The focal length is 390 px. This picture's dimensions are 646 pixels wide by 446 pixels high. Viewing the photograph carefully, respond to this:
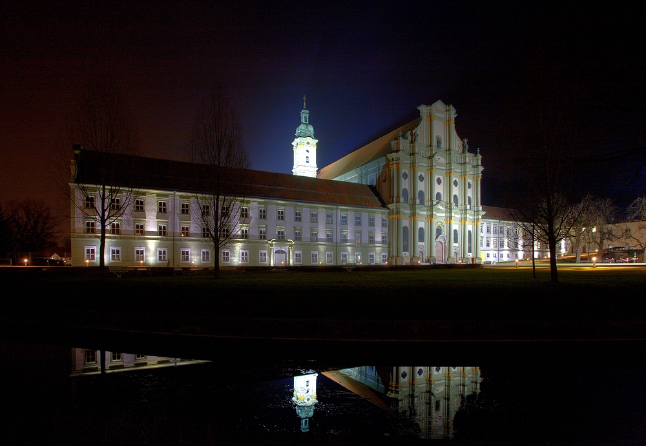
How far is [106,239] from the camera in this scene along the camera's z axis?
1704 inches

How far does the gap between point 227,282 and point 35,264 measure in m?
42.5

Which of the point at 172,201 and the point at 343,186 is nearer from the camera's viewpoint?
the point at 172,201

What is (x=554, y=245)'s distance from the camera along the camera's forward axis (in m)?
23.1

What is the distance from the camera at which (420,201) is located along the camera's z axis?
66750mm

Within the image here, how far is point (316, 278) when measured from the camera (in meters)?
27.3

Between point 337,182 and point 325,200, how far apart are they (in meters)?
5.91

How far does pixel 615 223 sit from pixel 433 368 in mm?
87896

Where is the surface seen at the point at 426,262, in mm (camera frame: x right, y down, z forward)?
(17009, 6465, 64375)

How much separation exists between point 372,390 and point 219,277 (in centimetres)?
2347

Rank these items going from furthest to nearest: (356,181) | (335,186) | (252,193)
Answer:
(356,181)
(335,186)
(252,193)

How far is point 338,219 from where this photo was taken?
59.8 meters

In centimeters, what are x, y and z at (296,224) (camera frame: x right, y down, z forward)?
(-374, 18, 5603)

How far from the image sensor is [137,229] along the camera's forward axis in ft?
149

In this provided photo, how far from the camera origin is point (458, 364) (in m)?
8.39

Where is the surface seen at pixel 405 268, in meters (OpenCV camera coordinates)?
(9.39, 5.15, 44.72)

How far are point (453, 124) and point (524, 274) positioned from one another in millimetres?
44630

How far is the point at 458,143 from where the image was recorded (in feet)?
234

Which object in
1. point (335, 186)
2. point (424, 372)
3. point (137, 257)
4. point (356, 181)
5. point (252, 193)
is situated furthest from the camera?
point (356, 181)

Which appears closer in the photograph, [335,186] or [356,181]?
[335,186]

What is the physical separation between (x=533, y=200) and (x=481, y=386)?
19606mm

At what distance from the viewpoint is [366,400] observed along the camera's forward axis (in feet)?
20.9
